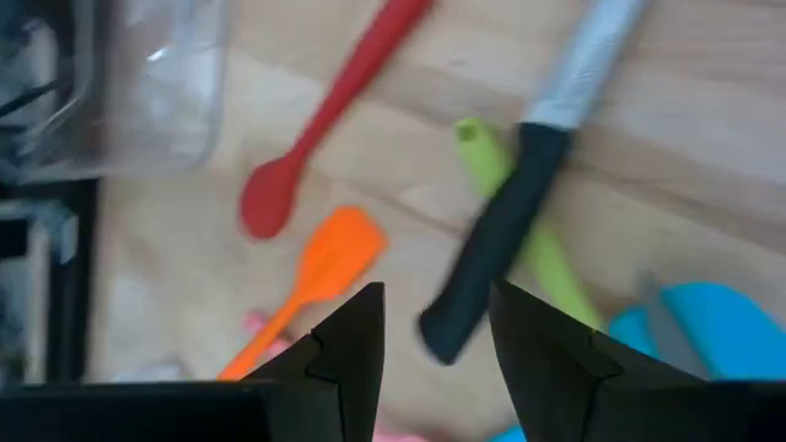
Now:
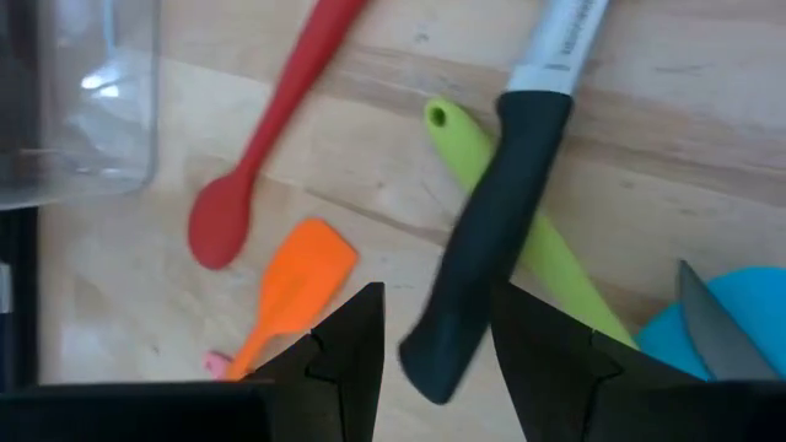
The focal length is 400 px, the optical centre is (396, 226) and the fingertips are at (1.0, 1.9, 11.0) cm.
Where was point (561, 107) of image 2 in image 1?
[561, 143]
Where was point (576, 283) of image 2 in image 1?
[565, 280]
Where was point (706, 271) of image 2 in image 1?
[669, 282]
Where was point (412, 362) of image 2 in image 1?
[426, 329]
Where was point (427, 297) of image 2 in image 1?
[441, 283]
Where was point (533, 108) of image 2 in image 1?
[542, 139]
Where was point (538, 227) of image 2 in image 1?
[537, 233]
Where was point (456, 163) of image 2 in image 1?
[477, 173]
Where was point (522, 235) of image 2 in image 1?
[518, 245]
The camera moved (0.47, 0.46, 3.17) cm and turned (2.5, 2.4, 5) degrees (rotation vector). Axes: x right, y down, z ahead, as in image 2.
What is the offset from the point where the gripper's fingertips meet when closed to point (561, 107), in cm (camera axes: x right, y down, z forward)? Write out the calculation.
Match in image 1: (561, 143)
Lens distortion: small
Corrected for the turn = (561, 143) rotated by (-2.5, -2.4, -5) degrees = (534, 149)
Shift in y = 149 - 107 = 42 px
Pixels from centre = 149 - 226 = -77 px
Depth = (focal length * move down - pixels from centre * move ahead) / shift = (400 * 0.46 - (-77) * 3.17) / 42 = (184 - (-244.09)) / 42 = 428.09 / 42 = 10.2 cm
Right of the camera = (x - centre x) * depth / focal length = (561 - 396) * 10.2 / 400 = 4.2 cm
Down from the camera = (y - centre y) * depth / focal length = (107 - 226) * 10.2 / 400 = -3.0 cm
Offset = (right, down, depth) - fingertips = (4.2, -3.0, 10.2) - (1.0, 1.9, 11.0) = (3.2, -4.9, -0.8) cm
Is that point where the fingertips would close? no
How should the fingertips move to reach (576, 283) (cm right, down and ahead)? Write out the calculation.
Match in image 1: (565, 280)
Lens distortion: small
Corrected for the turn = (565, 280) rotated by (-2.5, -2.4, -5) degrees = (551, 283)
Shift in x = 551 - 576 = -25 px
Pixels from centre = 551 - 396 = 155 px
Depth = (focal length * move right - pixels from centre * move ahead) / shift = (400 * 0.47 - 155 * 3.17) / (-25) = (188 - 491.35) / (-25) = -303.35 / (-25) = 12.1 cm
Right of the camera = (x - centre x) * depth / focal length = (576 - 396) * 12.1 / 400 = 5.4 cm
Down from the camera = (y - centre y) * depth / focal length = (283 - 226) * 12.1 / 400 = 1.7 cm
Offset = (right, down, depth) - fingertips = (5.4, 1.7, 12.1) - (1.0, 1.9, 11.0) = (4.4, -0.2, 1.1) cm
Is that point where the fingertips would close? maybe
